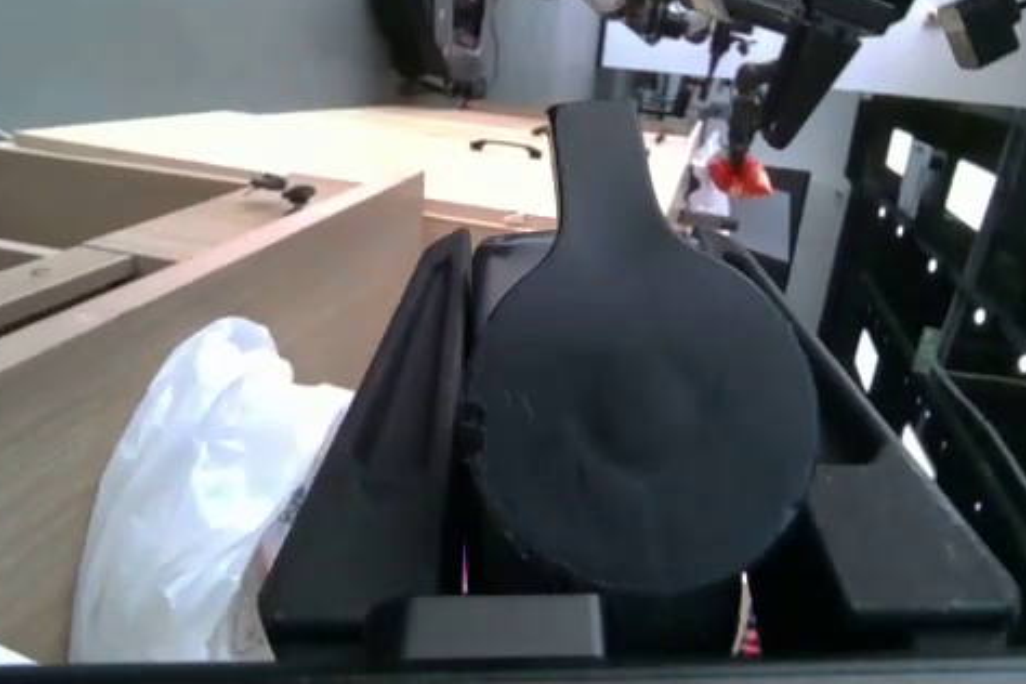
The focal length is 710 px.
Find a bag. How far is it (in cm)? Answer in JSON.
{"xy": [221, 446], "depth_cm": 39.6}
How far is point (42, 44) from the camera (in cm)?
109.9
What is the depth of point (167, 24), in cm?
134.6
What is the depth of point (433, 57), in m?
2.222
